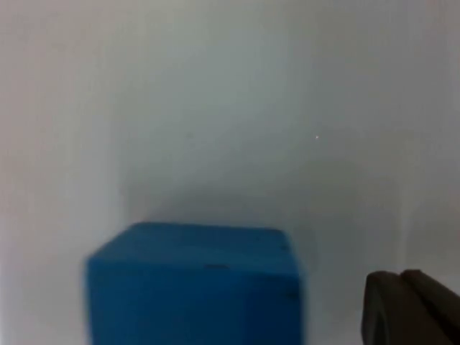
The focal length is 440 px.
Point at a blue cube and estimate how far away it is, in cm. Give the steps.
Position in the image: (168, 284)
Opposite edges: (87, 283), (300, 283)
Size in the image = 300 - 87 = 213 px
True size: about 4.9 cm
Distance from the camera = focal length * true size / size in the image = 440 * 4.9 / 213 = 10.1 cm
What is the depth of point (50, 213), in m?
0.153
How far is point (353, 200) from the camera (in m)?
0.147
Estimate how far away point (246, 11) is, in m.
0.144
